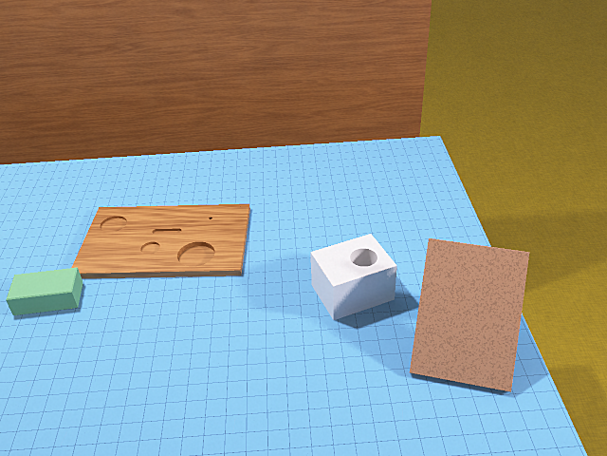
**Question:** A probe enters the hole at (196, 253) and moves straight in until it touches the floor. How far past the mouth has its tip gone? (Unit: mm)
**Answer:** 7

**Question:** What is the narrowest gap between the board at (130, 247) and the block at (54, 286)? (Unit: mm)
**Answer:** 8

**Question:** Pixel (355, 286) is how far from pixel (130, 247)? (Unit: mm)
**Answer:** 302

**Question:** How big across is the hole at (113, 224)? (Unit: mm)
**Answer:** 35

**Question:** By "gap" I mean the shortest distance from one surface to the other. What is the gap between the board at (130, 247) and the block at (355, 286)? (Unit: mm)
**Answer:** 88

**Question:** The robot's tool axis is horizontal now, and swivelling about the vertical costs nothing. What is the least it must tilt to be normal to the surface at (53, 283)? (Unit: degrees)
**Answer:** 90

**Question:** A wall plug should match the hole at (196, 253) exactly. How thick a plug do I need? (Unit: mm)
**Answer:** 47

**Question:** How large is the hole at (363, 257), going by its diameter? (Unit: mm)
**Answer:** 31

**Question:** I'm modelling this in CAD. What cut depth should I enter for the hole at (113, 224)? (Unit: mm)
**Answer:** 4

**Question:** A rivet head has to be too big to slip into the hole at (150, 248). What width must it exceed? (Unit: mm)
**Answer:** 24

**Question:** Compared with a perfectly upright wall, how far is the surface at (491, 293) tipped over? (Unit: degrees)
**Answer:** 44

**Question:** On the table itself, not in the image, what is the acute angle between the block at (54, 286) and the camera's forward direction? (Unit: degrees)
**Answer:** 84

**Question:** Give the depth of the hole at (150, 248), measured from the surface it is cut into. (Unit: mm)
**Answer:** 4

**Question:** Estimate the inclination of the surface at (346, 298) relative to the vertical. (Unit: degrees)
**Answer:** 0

